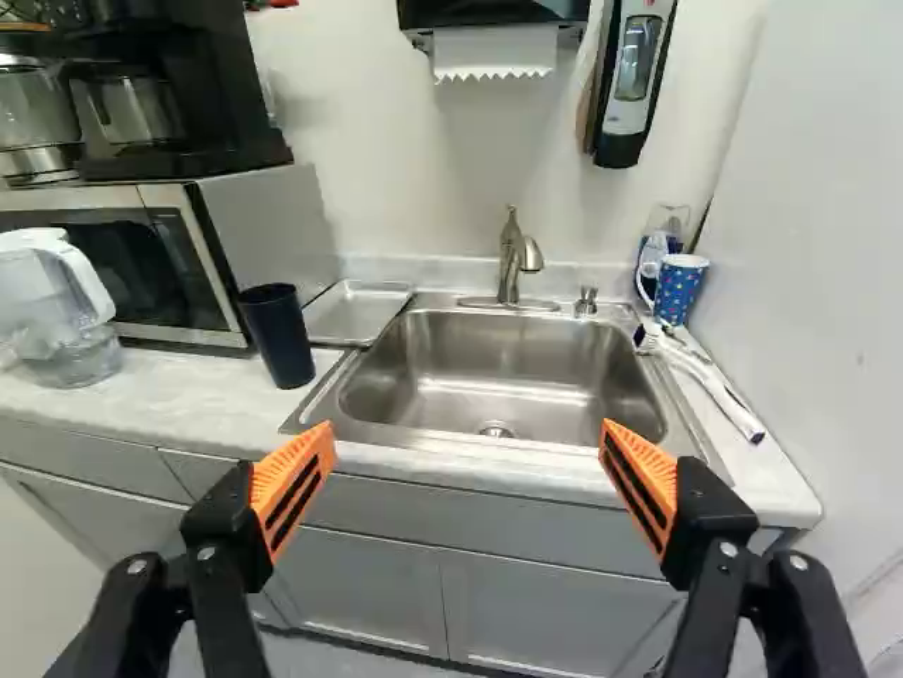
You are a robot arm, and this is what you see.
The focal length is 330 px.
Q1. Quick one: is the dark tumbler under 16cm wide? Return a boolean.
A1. true

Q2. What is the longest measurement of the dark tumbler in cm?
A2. 17.1

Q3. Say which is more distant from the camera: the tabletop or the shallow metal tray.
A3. shallow metal tray

